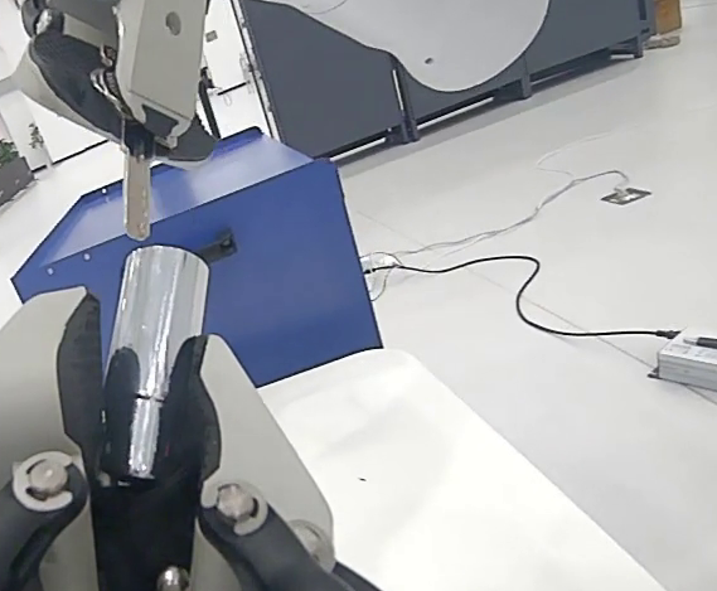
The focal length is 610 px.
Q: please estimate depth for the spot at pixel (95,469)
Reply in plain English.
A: I'd estimate 3.8 inches.
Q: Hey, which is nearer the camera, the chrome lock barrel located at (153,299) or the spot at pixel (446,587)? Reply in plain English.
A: That would be the chrome lock barrel located at (153,299).
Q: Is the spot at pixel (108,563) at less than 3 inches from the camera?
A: no
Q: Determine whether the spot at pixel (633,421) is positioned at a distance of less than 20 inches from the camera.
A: no
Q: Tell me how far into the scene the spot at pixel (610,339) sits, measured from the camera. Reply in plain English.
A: The depth is 72.2 inches.
